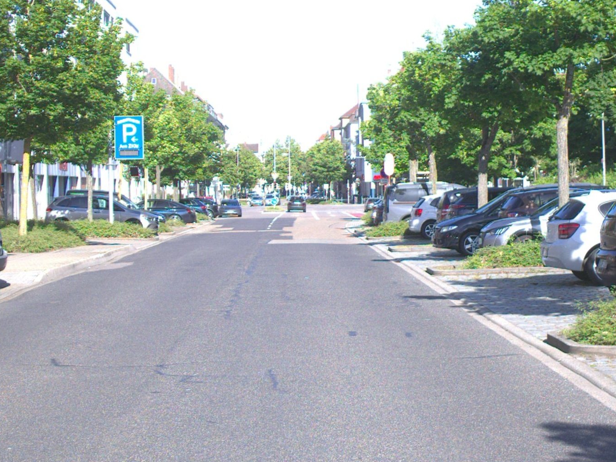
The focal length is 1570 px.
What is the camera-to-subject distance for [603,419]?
34.1 ft

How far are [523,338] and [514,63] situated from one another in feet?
44.9

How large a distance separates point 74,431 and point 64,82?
3050 cm

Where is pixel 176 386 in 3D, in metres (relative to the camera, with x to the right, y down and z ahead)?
(-1.02, 1.20, 12.20)

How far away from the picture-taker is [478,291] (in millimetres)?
22803

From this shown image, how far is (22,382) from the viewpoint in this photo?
12.7 metres

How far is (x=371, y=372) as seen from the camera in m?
13.0

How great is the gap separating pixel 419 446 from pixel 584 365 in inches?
183

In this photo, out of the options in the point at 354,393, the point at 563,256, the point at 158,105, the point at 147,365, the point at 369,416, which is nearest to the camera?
the point at 369,416

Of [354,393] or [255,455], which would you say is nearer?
[255,455]

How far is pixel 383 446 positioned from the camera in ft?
30.4

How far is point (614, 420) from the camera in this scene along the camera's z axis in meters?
10.4

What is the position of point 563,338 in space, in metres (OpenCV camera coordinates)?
(2.52, 1.05, 15.42)

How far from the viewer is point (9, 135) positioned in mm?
47298

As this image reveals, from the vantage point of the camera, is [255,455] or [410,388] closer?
[255,455]

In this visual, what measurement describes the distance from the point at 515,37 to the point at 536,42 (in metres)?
0.62

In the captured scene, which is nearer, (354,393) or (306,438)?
(306,438)

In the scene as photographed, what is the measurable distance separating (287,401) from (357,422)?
1208mm

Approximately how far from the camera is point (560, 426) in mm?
10073

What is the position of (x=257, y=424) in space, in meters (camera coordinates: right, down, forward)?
(-0.33, 1.24, 10.14)

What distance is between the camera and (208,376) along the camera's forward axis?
12835mm

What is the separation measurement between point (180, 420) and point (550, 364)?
4488 millimetres

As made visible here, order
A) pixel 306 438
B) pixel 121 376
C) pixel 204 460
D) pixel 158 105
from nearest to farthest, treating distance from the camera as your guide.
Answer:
pixel 204 460, pixel 306 438, pixel 121 376, pixel 158 105
